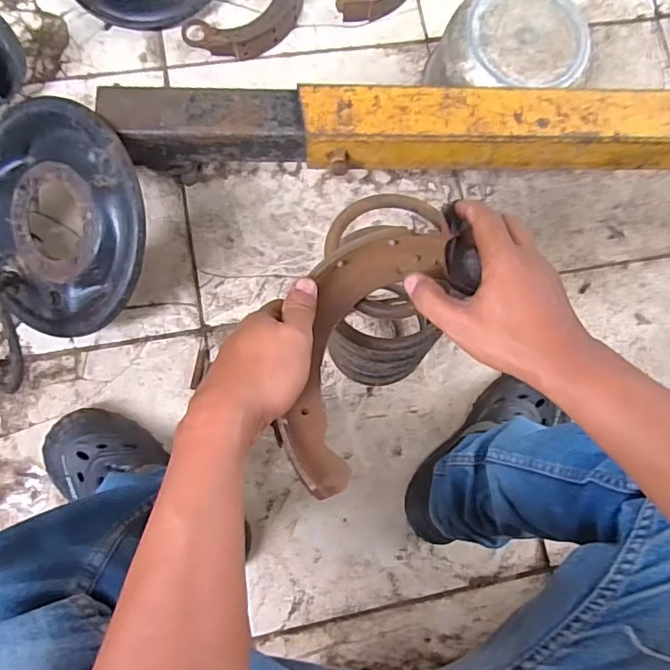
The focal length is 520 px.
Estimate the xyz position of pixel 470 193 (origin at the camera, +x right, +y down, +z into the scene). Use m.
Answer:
(0.205, -0.213, 0.775)

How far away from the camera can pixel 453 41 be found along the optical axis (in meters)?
0.698

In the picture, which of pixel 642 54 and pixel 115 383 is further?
pixel 642 54

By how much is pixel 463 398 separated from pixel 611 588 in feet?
1.294

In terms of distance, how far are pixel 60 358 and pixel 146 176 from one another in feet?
0.915

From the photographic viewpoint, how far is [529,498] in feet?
1.602

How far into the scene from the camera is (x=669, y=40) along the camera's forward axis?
2.762 ft

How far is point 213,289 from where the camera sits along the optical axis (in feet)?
2.402

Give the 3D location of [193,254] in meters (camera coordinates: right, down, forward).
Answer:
(-0.195, -0.111, 0.735)

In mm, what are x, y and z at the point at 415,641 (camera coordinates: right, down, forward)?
(105, 396, 649)

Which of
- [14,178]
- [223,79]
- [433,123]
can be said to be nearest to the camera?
[433,123]

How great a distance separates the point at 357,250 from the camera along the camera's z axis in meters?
0.406

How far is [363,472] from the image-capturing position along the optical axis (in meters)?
0.690

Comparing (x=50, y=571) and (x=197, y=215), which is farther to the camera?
(x=197, y=215)

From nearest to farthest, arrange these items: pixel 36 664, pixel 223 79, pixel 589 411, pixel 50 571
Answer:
pixel 36 664
pixel 589 411
pixel 50 571
pixel 223 79

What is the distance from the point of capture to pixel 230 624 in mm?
263

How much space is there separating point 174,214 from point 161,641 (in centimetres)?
61.2

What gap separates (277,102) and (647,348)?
1.977ft

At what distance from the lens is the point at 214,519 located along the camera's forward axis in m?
0.277

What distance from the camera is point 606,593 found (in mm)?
326

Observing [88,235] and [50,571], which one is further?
[88,235]

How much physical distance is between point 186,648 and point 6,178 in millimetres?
653

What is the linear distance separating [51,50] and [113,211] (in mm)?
365
